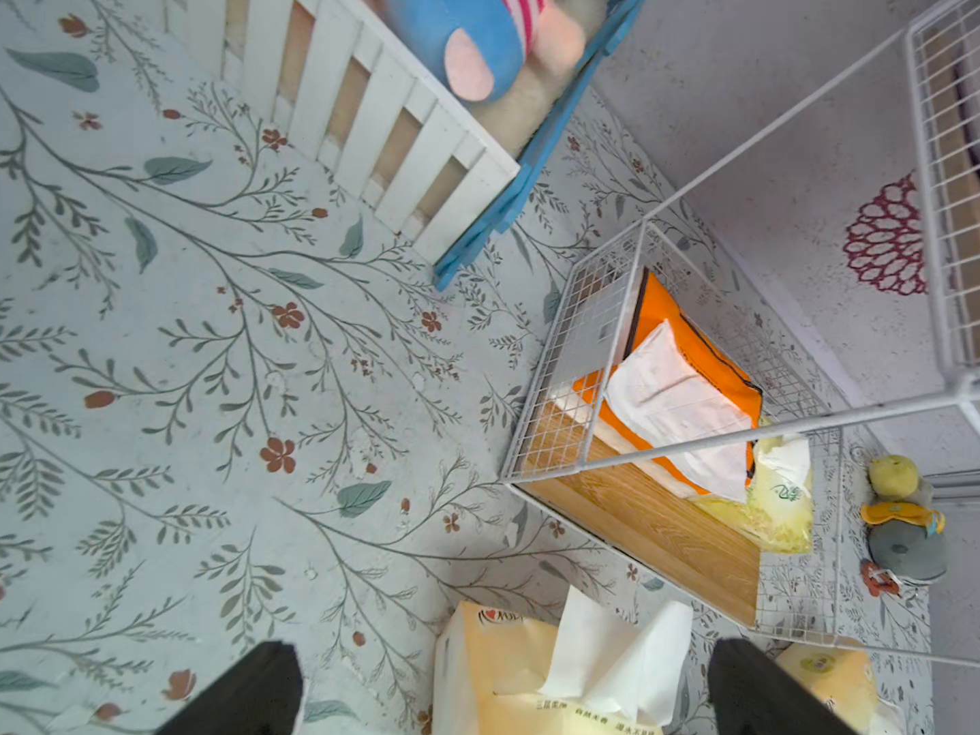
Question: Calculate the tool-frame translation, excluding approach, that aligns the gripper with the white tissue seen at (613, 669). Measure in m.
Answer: Shift it 0.05 m right and 0.12 m down.

